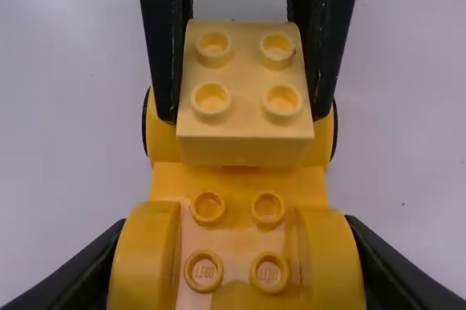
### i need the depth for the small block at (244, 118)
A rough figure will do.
About 8 cm.

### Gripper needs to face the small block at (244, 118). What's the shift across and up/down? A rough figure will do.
Right 0 cm; up 4 cm.

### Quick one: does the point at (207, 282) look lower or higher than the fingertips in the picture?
Lower.

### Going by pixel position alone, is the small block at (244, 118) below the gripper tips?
No.

